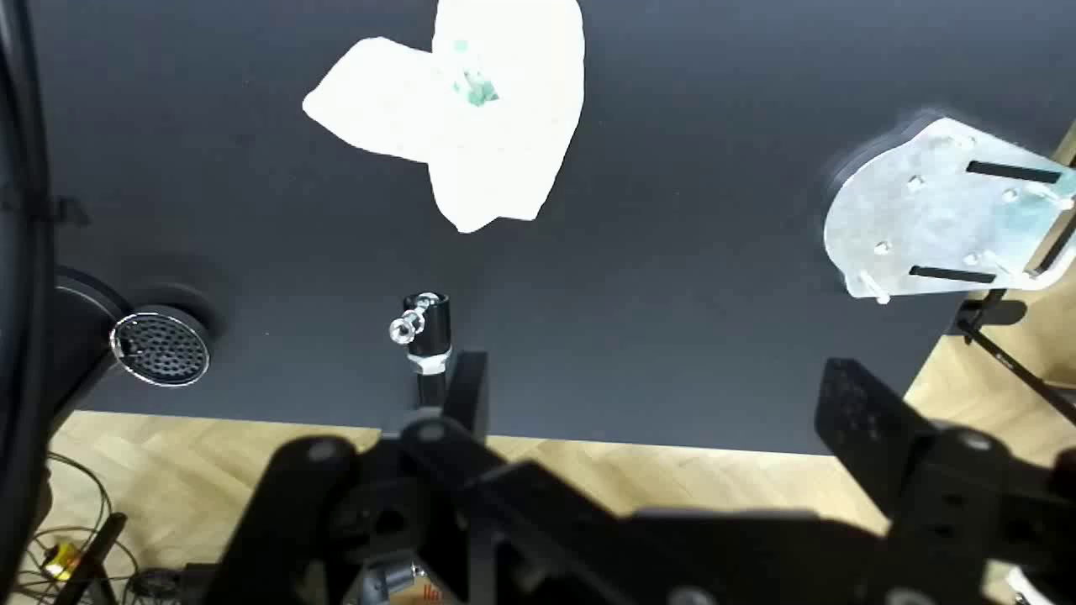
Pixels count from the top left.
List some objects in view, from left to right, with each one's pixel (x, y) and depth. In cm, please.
black metal clamp post: [424, 326], 40.9 cm
white cloth: [493, 113], 52.8 cm
metal mounting plate: [957, 206], 58.1 cm

